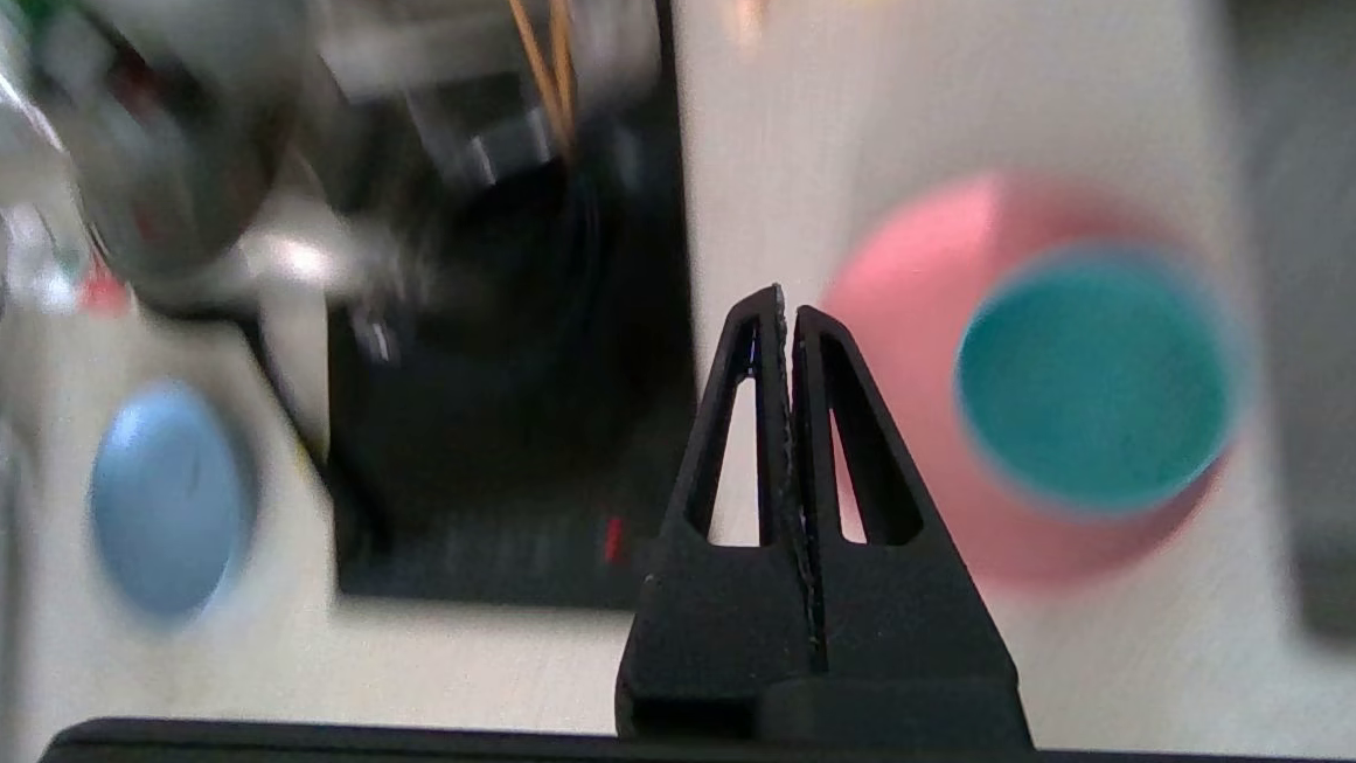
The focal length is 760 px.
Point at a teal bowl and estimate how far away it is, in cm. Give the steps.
Position in the image: (1097, 363)
Edge pixels: (986, 457), (1216, 304)
Size in the image = sqrt((1216 - 986)^2 + (457 - 304)^2) = 276 px
Actual size: about 12.6 cm
Distance from the camera = focal length * actual size / size in the image = 760 * 12.6 / 276 = 34.7 cm
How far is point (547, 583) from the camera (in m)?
0.491
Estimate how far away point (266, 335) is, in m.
0.611
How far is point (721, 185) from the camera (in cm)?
45.5
